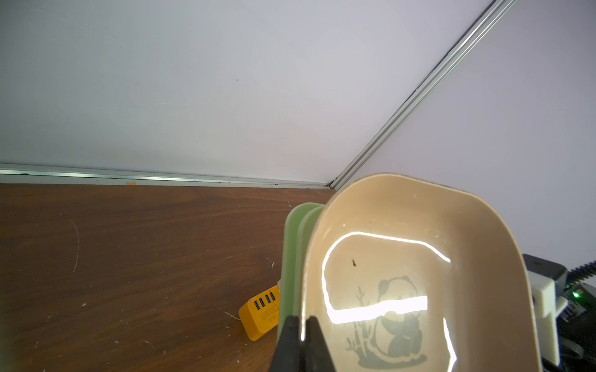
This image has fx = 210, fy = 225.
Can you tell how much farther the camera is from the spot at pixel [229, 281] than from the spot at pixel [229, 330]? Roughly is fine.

roughly 4 centimeters

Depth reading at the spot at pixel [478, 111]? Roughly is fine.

roughly 54 centimeters

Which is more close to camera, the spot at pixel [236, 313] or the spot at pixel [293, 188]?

the spot at pixel [236, 313]

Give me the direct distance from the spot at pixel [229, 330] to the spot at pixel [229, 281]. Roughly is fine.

roughly 7 centimeters

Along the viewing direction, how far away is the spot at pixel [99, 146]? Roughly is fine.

roughly 30 centimeters

